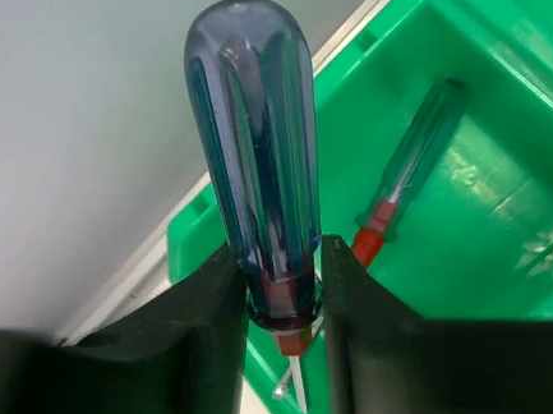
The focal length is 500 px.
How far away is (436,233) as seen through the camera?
9.21 inches

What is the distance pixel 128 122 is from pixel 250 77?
0.174 meters

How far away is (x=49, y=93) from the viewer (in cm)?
19.8

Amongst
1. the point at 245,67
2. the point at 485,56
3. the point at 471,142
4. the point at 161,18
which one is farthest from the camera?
the point at 471,142

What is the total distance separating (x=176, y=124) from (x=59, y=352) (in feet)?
0.771

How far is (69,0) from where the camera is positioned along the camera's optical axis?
173 mm

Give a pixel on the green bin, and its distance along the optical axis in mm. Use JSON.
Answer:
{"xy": [531, 44], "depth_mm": 154}

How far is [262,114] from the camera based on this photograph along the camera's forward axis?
87 mm

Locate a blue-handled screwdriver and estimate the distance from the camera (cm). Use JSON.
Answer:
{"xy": [254, 146], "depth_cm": 9.1}

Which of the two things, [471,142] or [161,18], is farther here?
[471,142]

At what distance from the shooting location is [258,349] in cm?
22.3

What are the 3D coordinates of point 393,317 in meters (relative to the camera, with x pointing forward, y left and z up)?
(0.084, -0.020, -0.019)

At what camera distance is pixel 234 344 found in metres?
0.114

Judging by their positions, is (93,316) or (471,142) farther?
(93,316)

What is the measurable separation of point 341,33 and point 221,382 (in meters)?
0.242

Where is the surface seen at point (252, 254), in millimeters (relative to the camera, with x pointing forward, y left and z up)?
(113, 5, -11)

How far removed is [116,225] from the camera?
30.4cm

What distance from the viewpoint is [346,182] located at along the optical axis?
245 mm

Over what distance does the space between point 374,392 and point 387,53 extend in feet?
0.523
